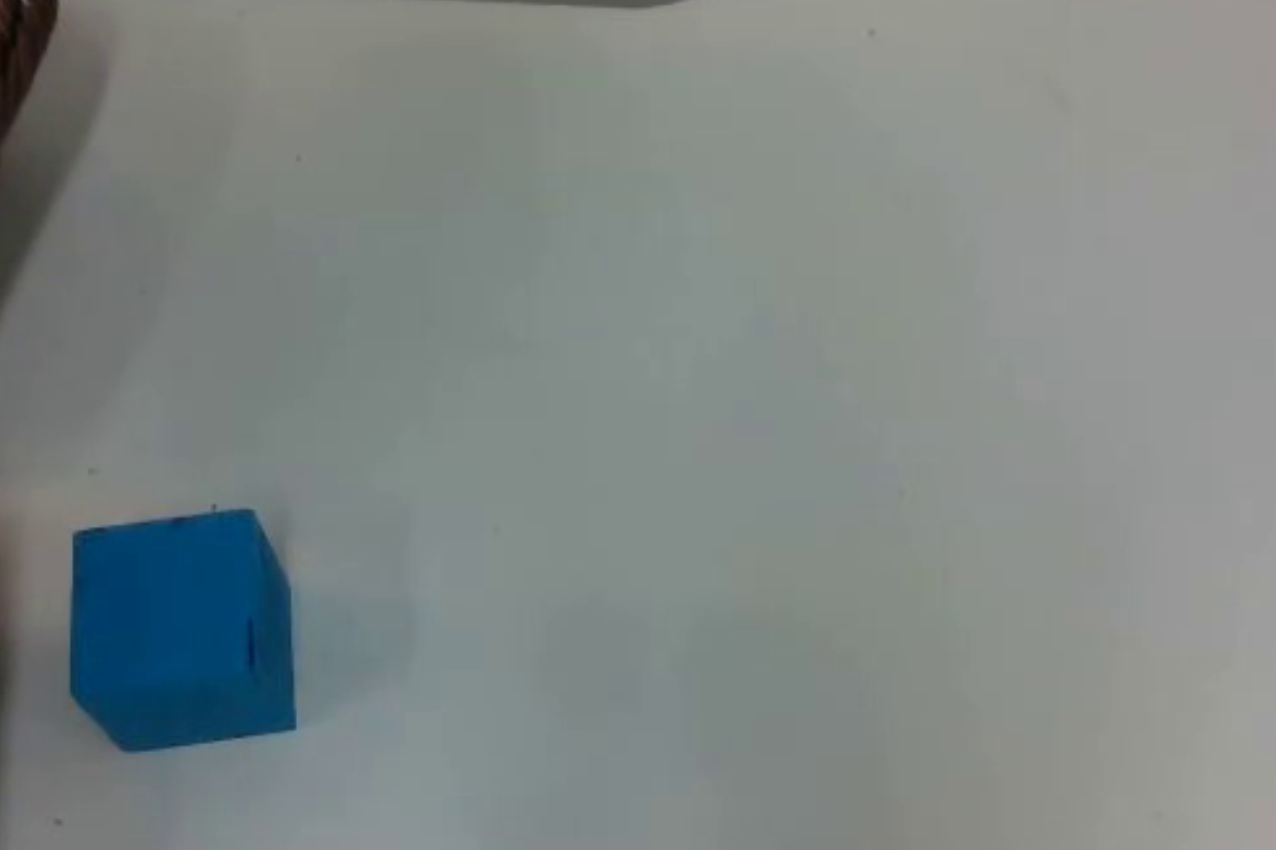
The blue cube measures 6.3 cm across.
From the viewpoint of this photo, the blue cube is 42.3 cm away.
